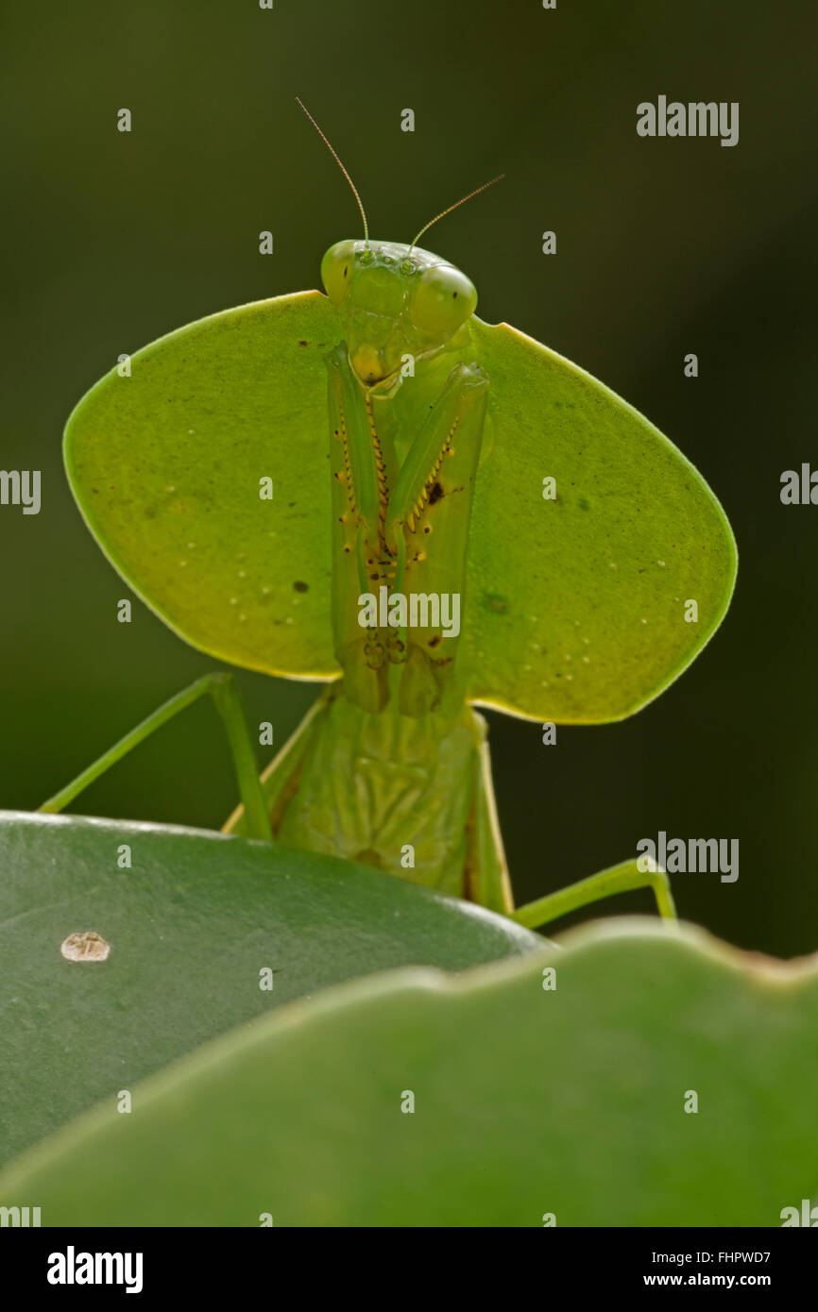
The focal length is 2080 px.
Query: Check whether the distance from the camera to the praying mantis at column 396, row 542 is below 6.3 centimetres.
Result: No.
Query: Estimate how far from the lens pixel column 507, row 462 is. [centimeters] Digits only.
Result: 11
Query: I'd like to know the distance between pixel column 69, row 1102 and pixel column 507, row 462. [centimeters] Digits only.
Result: 5
